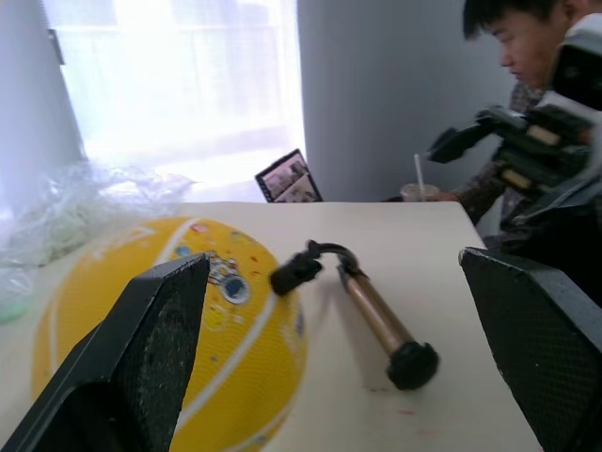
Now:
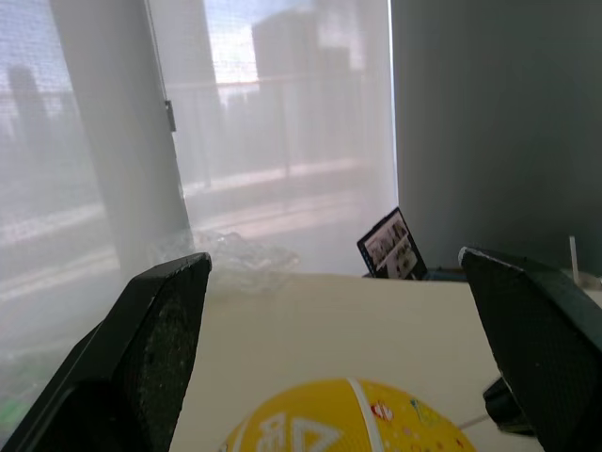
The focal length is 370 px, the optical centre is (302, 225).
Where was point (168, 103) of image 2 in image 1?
[52, 32]
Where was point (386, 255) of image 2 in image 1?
[284, 190]
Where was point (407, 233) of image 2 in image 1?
[307, 172]
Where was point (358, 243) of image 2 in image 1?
[256, 177]
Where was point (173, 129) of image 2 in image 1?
[62, 62]
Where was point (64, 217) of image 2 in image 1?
out of view
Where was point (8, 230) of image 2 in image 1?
out of view
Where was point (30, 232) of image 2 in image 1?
out of view
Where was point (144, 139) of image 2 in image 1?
[26, 69]
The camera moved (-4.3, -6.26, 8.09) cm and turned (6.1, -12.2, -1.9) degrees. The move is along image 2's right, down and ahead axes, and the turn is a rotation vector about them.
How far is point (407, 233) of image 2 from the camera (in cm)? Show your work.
Same point in image 1: (307, 172)
Lens distortion: small
With the camera's turn undone = (307, 172) rotated by (-6.1, 12.2, 1.9) degrees = (388, 213)
Disparity in y = 213 - 233 = -20 px
Pixels from centre = 213 - 225 = -12 px
Depth = (focal length * move down - pixels from centre * move ahead) / disparity = (370 * (-6.26) - (-12) * 8.09) / (-20) = (-2316.2 - (-97.08)) / (-20) = -2219.12 / (-20) = 111.0 cm
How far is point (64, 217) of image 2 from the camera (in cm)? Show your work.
Same point in image 1: out of view, so can't triangulate
Depth ~ 63.5 cm
